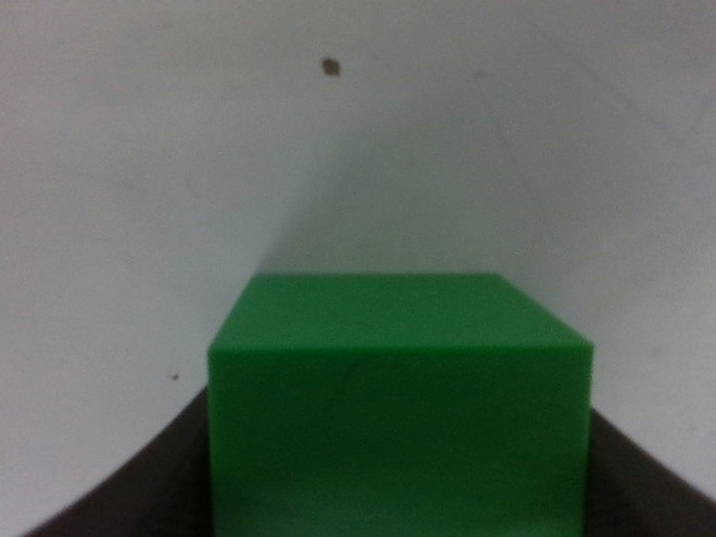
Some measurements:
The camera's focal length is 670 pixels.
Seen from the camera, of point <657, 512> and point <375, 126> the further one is point <375, 126>.
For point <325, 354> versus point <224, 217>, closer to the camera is point <325, 354>.
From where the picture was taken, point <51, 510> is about fifteen centimetres away.
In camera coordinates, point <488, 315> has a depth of eleven centimetres.
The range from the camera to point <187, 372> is fifteen centimetres.
